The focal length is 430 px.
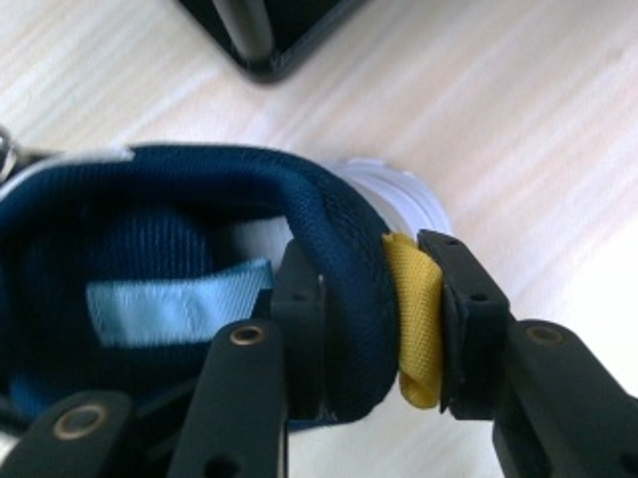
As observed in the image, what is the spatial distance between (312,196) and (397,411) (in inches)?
4.85

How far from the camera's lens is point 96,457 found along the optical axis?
0.165 ft

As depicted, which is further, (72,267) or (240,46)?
(240,46)

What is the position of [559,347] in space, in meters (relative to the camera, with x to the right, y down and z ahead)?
(0.039, 0.017, 0.068)

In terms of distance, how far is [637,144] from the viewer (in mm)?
175

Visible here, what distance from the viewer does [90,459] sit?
50mm

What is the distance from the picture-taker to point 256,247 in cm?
12.2

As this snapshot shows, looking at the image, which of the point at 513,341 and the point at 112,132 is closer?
the point at 513,341

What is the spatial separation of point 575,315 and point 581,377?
0.438 feet

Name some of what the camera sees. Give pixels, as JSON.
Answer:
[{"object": "navy shoe", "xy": [208, 289]}]

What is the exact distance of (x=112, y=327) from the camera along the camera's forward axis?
111 mm

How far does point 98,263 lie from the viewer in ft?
0.416

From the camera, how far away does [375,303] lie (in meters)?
0.084

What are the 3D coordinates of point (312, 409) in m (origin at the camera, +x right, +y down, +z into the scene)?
(-0.001, 0.029, 0.075)

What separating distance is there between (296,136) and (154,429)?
0.447ft

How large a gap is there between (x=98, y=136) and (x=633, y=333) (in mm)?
236

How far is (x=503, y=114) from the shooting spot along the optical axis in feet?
0.581
